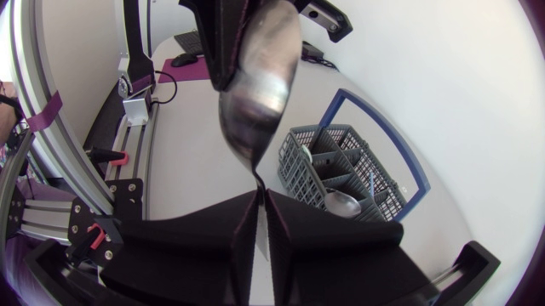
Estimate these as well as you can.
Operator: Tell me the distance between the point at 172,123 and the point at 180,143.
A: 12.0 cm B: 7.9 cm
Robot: B
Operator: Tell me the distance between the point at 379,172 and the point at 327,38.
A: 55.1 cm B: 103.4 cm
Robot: B
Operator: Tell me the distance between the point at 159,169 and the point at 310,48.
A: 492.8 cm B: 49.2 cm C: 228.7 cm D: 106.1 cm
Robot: D
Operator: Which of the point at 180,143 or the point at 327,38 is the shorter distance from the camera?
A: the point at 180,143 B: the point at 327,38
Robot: A
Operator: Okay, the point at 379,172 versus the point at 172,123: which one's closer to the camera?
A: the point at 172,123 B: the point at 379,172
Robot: B
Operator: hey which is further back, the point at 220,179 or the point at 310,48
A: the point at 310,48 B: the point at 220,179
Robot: A
